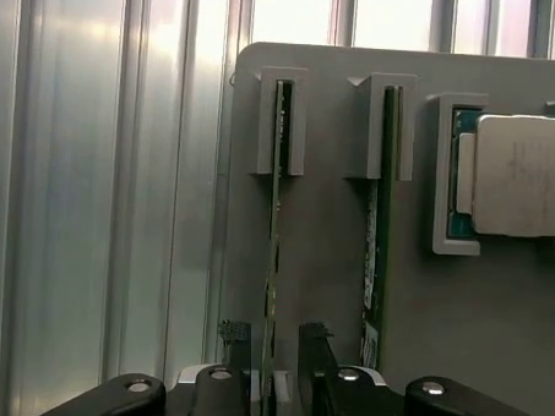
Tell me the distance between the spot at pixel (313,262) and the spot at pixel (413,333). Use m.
Straight line: 0.048 metres.
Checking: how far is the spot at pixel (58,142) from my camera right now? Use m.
Estimated at 0.181 metres.
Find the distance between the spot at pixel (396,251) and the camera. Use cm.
Roughly 18.6 centimetres.
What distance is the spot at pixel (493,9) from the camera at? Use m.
The spot at pixel (493,9) sits about 0.193 metres away.
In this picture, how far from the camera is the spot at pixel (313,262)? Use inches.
I'd estimate 7.2 inches.
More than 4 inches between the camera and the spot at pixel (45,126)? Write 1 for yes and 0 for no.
1
